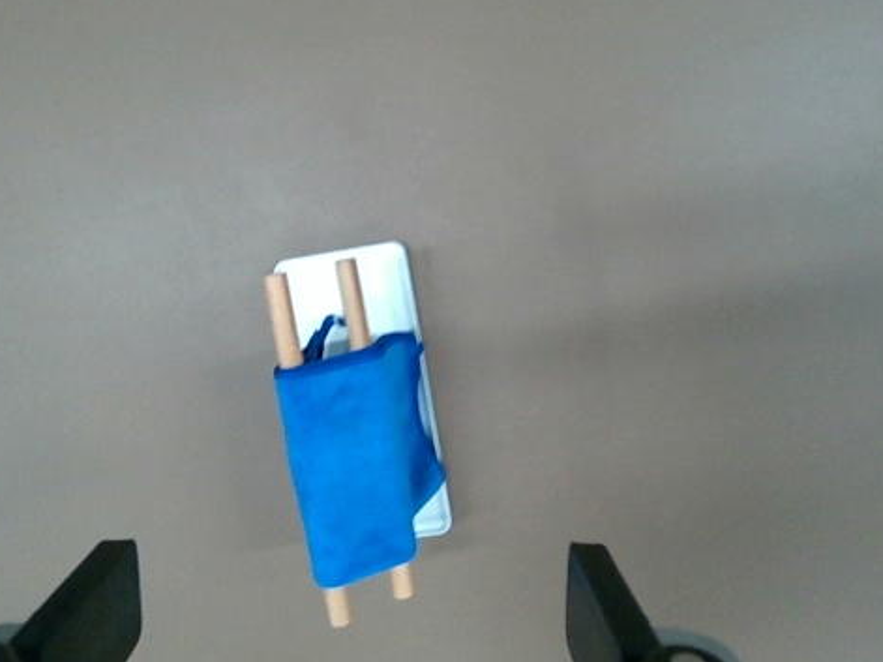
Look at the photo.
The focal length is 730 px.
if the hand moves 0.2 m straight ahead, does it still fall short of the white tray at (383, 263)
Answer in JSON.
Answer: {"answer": true}
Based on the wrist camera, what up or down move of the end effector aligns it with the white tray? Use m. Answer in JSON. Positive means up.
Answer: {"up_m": 0.066}
